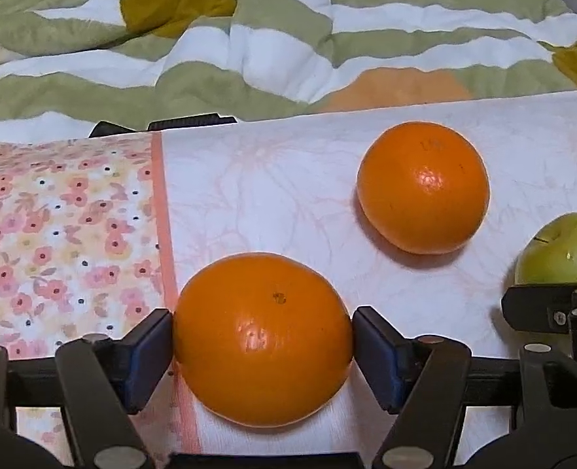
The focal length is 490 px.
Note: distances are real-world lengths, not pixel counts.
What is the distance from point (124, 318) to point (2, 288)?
55 millimetres

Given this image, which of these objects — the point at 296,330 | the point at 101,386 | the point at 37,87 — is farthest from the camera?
the point at 37,87

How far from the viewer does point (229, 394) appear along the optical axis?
0.13 meters

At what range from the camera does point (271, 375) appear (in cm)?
13.0

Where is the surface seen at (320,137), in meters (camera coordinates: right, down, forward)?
(0.016, -0.049, 0.245)

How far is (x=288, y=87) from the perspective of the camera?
488mm

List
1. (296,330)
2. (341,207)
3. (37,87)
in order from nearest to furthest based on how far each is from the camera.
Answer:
1. (296,330)
2. (341,207)
3. (37,87)

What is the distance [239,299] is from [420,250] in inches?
3.65

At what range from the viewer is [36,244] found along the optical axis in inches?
7.39

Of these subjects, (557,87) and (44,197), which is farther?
(557,87)

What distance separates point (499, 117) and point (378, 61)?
0.31m

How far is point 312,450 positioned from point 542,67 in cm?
53.8

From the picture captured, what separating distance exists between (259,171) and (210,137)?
0.04 metres

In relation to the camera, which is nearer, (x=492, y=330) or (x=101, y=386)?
(x=101, y=386)

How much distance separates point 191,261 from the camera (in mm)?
196

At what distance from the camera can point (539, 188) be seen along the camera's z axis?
24.4cm

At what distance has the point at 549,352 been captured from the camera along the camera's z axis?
0.10 metres

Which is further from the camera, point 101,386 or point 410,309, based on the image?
point 410,309

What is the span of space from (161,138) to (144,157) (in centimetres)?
2.3

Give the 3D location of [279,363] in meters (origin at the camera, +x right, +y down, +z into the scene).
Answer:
(-0.002, 0.035, 0.130)

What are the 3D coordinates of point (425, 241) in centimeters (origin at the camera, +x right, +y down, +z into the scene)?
(5.5, 0.3, 19.3)

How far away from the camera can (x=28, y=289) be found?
178 millimetres

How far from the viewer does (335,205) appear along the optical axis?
0.722 ft
